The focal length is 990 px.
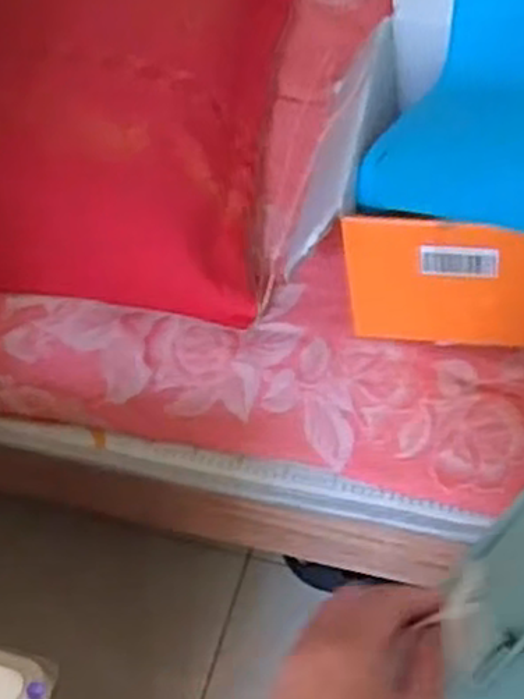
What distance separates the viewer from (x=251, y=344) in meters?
1.072

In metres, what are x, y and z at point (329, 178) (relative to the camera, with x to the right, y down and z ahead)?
(0.068, -0.166, 1.031)

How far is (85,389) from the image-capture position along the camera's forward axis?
3.535ft

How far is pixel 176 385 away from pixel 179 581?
432 mm

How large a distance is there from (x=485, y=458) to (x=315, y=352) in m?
0.207

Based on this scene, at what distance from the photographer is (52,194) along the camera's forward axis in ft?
3.678

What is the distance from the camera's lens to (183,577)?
1.396 m

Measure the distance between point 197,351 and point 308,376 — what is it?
0.131m

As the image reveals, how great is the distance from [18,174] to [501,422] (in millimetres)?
581

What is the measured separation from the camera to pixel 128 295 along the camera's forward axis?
1.113 metres

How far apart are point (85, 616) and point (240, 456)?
0.445 m

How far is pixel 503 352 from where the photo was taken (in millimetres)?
1044

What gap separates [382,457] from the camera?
1.016 metres

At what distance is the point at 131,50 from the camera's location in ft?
3.761

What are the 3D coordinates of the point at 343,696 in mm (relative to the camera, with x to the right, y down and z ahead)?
(33, 139, 382)

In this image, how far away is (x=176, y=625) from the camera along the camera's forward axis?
137.3 centimetres

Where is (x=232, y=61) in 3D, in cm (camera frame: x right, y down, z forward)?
(-3.4, -32.0, 119.1)

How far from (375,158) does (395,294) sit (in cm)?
13.2
